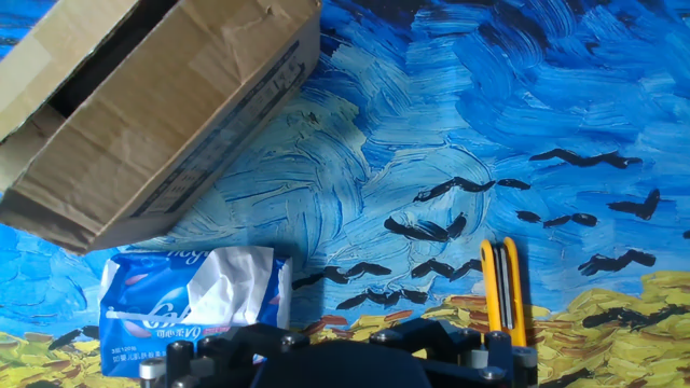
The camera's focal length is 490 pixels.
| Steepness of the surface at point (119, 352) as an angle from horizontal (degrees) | 18 |
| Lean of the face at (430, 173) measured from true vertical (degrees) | 90 |
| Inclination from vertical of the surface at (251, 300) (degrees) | 71 |
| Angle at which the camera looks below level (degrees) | 89 |
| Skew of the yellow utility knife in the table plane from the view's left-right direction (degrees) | 84 |
